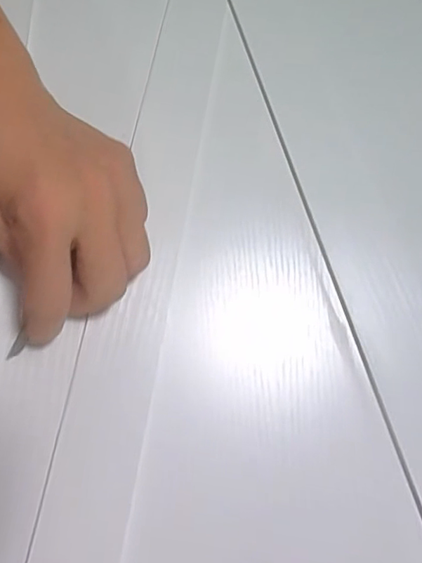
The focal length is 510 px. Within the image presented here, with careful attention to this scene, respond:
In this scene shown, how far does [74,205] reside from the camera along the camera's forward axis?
214 millimetres

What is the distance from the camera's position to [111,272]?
23.8 centimetres

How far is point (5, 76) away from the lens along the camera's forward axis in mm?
228

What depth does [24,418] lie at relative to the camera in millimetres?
277

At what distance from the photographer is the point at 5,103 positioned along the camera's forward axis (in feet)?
0.729
